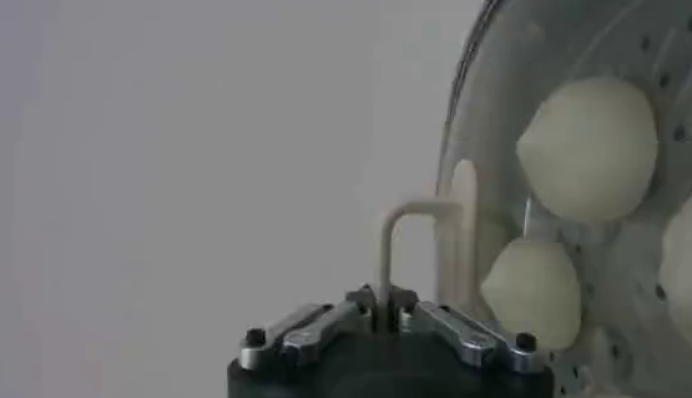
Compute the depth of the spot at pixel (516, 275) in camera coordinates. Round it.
26cm
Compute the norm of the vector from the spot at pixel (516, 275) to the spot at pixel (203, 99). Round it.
40cm
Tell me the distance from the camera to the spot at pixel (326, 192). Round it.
50cm
